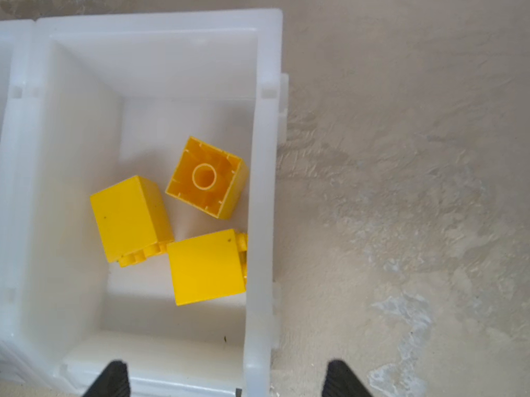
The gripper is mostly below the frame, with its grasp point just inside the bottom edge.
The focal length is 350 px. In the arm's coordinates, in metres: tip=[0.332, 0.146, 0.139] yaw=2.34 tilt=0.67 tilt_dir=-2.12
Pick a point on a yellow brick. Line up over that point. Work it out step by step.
Yellow brick: pixel (206, 258)
Going straight down, the gripper lands at: (246, 342)
Gap right in the image: about -0.027 m
Gap up in the image: about 0.031 m
Image right, in the arm's axes = (cos(yaw), sin(yaw)) = (cos(2.34), sin(2.34)) = (-0.696, 0.718)
Image up, in the arm's axes = (-sin(yaw), cos(yaw)) = (-0.718, -0.696)
Move = gap right * image right + gap up * image up = -0.027 * (-0.696, 0.718) + 0.031 * (-0.718, -0.696) = (-0.003, -0.041) m
Goal = tip + move = (0.332, 0.146) + (-0.003, -0.041) = (0.329, 0.105) m
Distance to move = sqrt((-0.003)^2 + (-0.041)^2) = 0.041 m
Lined up before the move (within 0.02 m)? 0.041 >= 0.02, so no
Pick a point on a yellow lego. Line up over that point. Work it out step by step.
Yellow lego: pixel (209, 175)
Going straight down, the gripper lands at: (246, 342)
Gap right in the image: about -0.025 m
Gap up in the image: about 0.072 m
Image right, in the arm's axes = (cos(yaw), sin(yaw)) = (cos(2.34), sin(2.34)) = (-0.696, 0.718)
Image up, in the arm's axes = (-sin(yaw), cos(yaw)) = (-0.718, -0.696)
Move = gap right * image right + gap up * image up = -0.025 * (-0.696, 0.718) + 0.072 * (-0.718, -0.696) = (-0.034, -0.068) m
Goal = tip + move = (0.332, 0.146) + (-0.034, -0.068) = (0.298, 0.078) m
Distance to move = sqrt((-0.034)^2 + (-0.068)^2) = 0.076 m
Lined up before the move (within 0.02 m)? 0.076 >= 0.02, so no
